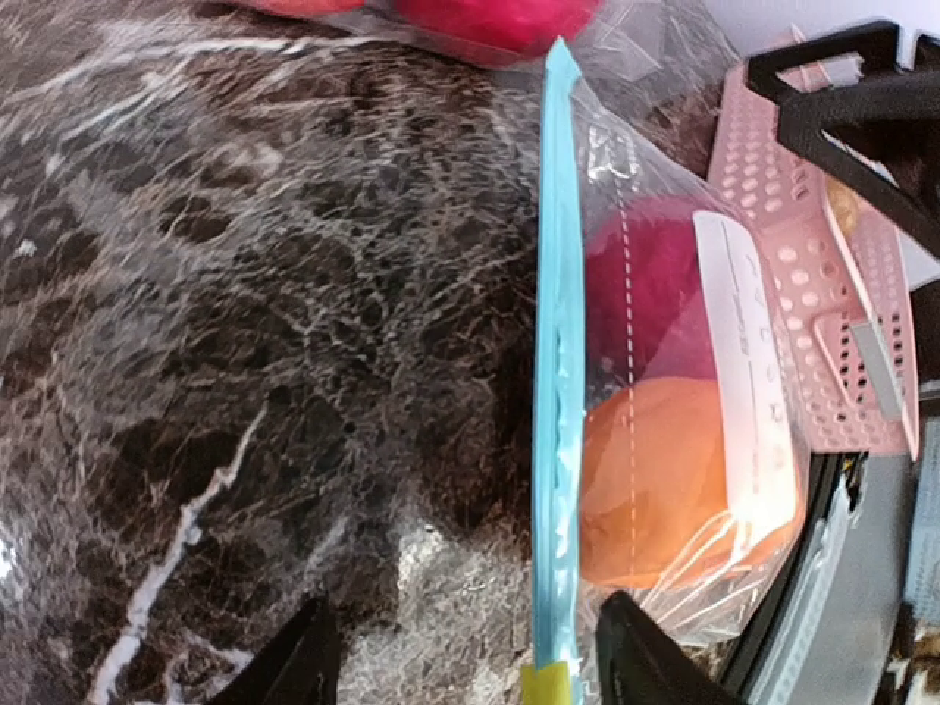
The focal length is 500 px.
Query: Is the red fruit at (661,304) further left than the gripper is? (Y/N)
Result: N
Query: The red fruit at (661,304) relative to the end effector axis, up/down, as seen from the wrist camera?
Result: up by 4.9 cm
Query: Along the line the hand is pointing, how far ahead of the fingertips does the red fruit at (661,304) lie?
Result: roughly 5.4 cm
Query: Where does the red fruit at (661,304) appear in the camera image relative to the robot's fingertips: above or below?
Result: above
